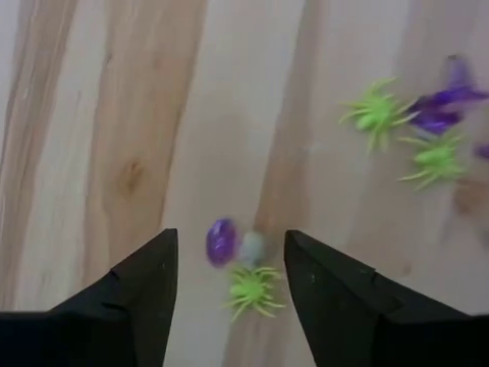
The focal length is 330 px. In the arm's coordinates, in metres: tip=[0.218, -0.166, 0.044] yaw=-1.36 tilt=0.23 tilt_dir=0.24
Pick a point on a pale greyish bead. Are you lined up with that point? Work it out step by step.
Pale greyish bead: at (254, 247)
Going straight down, the gripper lands at: (224, 213)
Offset right in the image ≈ 0.015 m
Offset up in the image ≈ -0.017 m
Image right, in the arm's axes = (cos(yaw), sin(yaw)) = (cos(-1.36), sin(-1.36)) = (0.209, -0.978)
Image up, in the arm's axes = (-sin(yaw), cos(yaw)) = (0.978, 0.209)
Move = offset right * image right + offset up * image up = 0.015 * (0.209, -0.978) + (-0.017) * (0.978, 0.209) = (-0.013, -0.018) m
Target = tip + move = (0.218, -0.166) + (-0.013, -0.018) = (0.205, -0.184) m
Distance to move = sqrt((-0.013)^2 + (-0.018)^2) = 0.022 m
Lined up (within 0.02 m)? 0.022 >= 0.02, so no
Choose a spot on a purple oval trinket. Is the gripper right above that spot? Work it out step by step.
Purple oval trinket: at (221, 241)
Going straight down, the gripper lands at: (224, 213)
Offset right in the image ≈ -0.002 m
Offset up in the image ≈ -0.014 m
Image right, in the arm's axes = (cos(yaw), sin(yaw)) = (cos(-1.36), sin(-1.36)) = (0.209, -0.978)
Image up, in the arm's axes = (-sin(yaw), cos(yaw)) = (0.978, 0.209)
Move = offset right * image right + offset up * image up = -0.002 * (0.209, -0.978) + (-0.014) * (0.978, 0.209) = (-0.014, -0.001) m
Target = tip + move = (0.218, -0.166) + (-0.014, -0.001) = (0.204, -0.167) m
Distance to move = sqrt((-0.014)^2 + (-0.001)^2) = 0.014 m
Lined up (within 0.02 m)? 0.014 < 0.02, so yes
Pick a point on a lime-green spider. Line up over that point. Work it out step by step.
Lime-green spider: at (254, 290)
Going straight down, the gripper lands at: (224, 213)
Offset right in the image ≈ 0.015 m
Offset up in the image ≈ -0.040 m
Image right, in the arm's axes = (cos(yaw), sin(yaw)) = (cos(-1.36), sin(-1.36)) = (0.209, -0.978)
Image up, in the arm's axes = (-sin(yaw), cos(yaw)) = (0.978, 0.209)
Move = offset right * image right + offset up * image up = 0.015 * (0.209, -0.978) + (-0.040) * (0.978, 0.209) = (-0.036, -0.023) m
Target = tip + move = (0.218, -0.166) + (-0.036, -0.023) = (0.182, -0.189) m
Distance to move = sqrt((-0.036)^2 + (-0.023)^2) = 0.043 m
Lined up before the move (within 0.02 m)? 0.043 >= 0.02, so no
